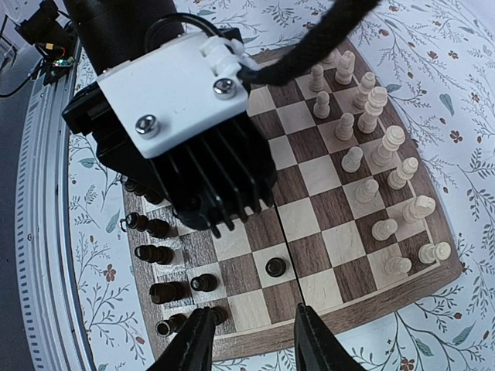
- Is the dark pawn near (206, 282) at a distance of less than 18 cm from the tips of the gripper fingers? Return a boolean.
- True
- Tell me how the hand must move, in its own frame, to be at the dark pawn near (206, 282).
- Left: 3.3 cm, then down: 6.1 cm, then forward: 7.7 cm
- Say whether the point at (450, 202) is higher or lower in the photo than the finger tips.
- Higher
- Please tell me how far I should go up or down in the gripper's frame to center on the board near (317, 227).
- Down: 3.2 cm
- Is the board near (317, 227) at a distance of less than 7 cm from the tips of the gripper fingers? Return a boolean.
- False
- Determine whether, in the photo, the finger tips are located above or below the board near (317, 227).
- Below
